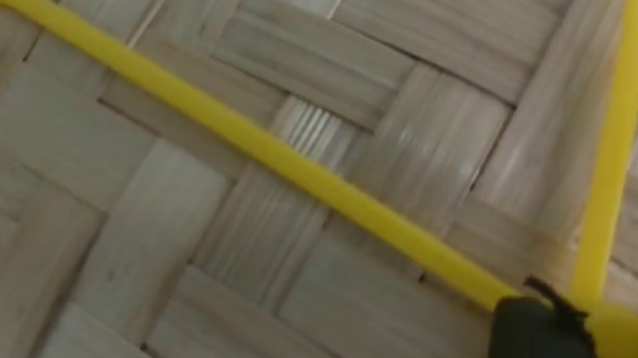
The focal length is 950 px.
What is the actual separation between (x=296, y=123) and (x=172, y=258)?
2.8 cm

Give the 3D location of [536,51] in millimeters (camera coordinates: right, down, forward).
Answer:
(33, -20, 150)

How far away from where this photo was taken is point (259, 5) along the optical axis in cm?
14.9

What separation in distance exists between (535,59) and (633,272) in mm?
34

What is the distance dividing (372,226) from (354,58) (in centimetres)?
2.6

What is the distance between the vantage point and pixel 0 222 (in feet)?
0.471

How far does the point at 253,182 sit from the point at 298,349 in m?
0.025

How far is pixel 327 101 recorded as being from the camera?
146 millimetres

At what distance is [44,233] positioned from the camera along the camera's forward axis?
0.469 feet

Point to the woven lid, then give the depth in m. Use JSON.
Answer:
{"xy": [226, 161], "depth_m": 0.144}

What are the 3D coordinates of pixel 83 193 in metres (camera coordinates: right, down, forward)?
(-0.036, 0.002, 0.143)

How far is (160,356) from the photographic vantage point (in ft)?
0.462

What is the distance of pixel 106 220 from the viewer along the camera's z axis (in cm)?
14.3

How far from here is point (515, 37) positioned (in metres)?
0.150

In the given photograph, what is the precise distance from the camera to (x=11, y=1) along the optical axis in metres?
0.148
